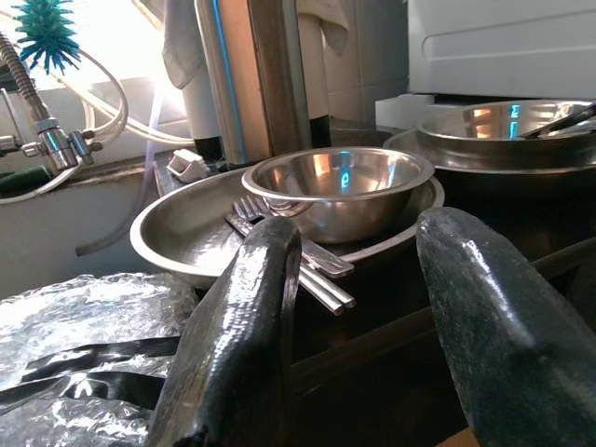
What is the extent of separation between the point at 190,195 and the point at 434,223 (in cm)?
24.0

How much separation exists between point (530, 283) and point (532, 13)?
449 mm

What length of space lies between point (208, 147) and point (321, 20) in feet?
0.757

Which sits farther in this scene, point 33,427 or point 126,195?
point 126,195

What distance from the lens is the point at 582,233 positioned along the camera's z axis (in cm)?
23.0

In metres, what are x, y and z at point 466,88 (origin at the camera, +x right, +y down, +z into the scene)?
(0.221, -0.165, 0.477)

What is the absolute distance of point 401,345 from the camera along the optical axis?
17.2 centimetres

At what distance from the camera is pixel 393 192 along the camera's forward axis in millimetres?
197

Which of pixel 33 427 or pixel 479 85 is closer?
pixel 33 427

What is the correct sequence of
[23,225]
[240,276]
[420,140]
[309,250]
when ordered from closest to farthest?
[240,276] < [309,250] < [420,140] < [23,225]

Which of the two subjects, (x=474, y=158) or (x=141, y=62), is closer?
(x=474, y=158)

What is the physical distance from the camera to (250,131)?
41.5 cm

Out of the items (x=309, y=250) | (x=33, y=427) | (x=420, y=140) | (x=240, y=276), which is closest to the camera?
(x=240, y=276)

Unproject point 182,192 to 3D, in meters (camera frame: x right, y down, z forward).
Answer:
(-0.087, -0.020, 0.291)

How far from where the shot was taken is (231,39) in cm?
38.3

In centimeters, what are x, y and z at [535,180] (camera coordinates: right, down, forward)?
(15.2, -2.3, 23.3)

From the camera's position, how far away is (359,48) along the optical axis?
0.689 metres

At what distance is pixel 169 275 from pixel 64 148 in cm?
27.8

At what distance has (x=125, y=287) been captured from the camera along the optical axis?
0.186 meters

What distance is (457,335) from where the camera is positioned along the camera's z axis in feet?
0.235

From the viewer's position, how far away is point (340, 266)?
6.23 inches

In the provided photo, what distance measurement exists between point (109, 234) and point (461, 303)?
0.586 metres

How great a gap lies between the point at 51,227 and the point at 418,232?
1.913 ft
